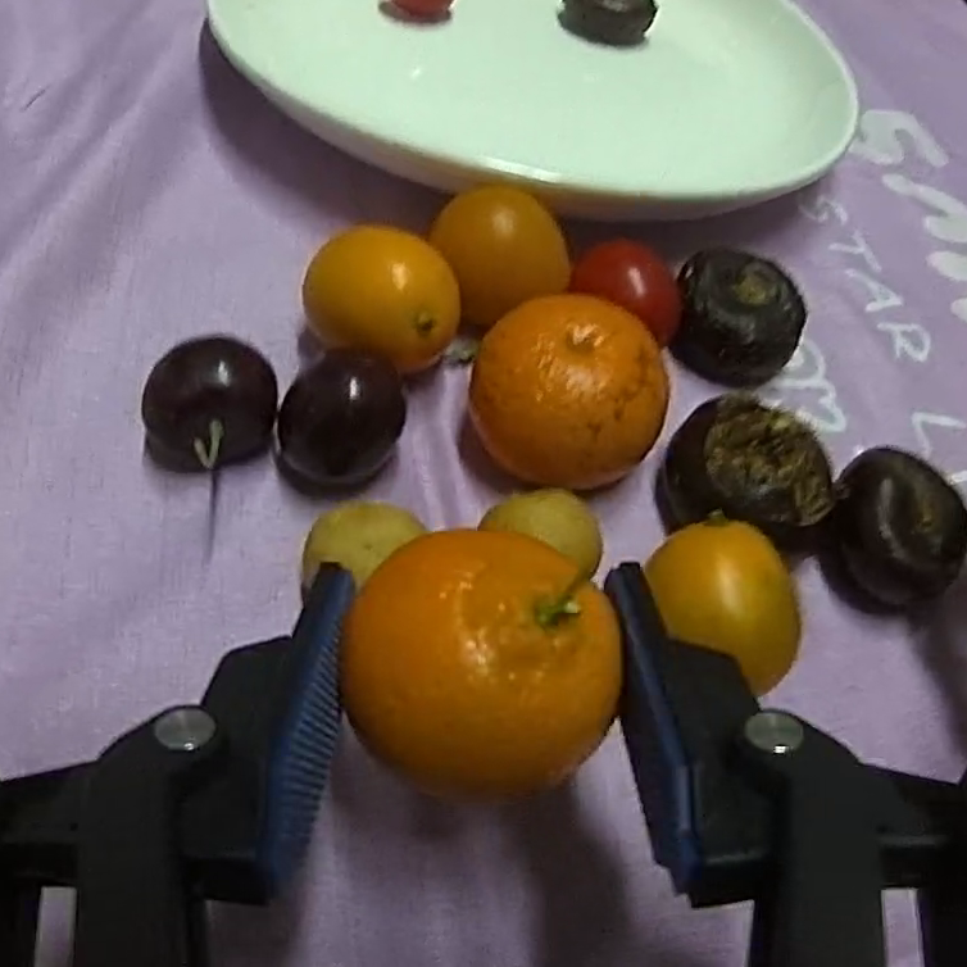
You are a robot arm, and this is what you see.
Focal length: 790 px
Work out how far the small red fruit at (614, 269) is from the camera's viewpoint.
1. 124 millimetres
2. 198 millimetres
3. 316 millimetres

2

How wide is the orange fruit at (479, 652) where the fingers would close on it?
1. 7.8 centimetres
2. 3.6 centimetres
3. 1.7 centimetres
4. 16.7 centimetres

2

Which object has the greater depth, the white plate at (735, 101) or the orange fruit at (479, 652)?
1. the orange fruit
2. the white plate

2

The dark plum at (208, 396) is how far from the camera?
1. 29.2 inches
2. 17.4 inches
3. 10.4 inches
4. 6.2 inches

4

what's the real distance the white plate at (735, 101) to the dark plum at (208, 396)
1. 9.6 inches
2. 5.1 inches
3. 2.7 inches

1

